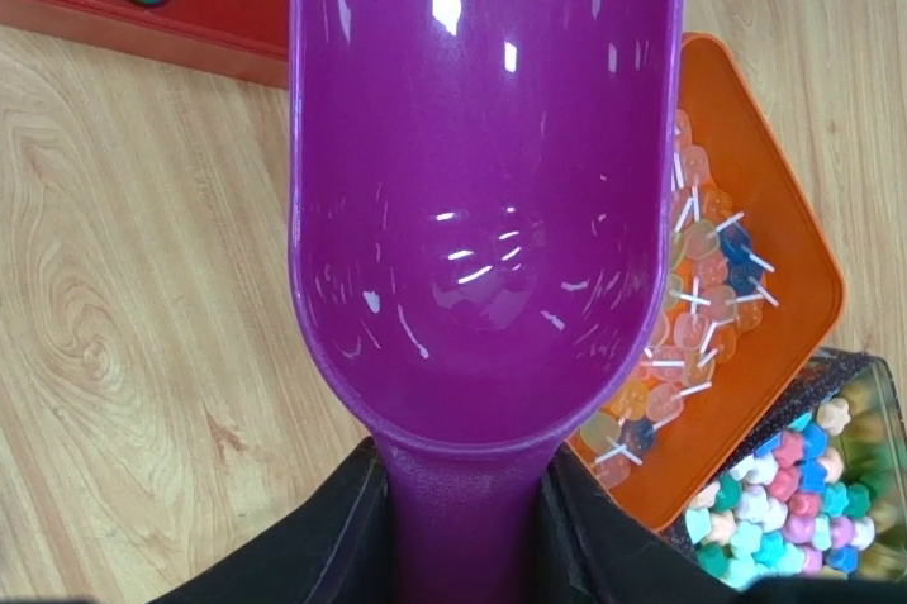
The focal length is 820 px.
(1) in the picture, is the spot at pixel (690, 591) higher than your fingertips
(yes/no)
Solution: No
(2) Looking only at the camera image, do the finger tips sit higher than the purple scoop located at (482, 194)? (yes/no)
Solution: No
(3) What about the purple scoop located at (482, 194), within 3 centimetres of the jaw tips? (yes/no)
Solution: No
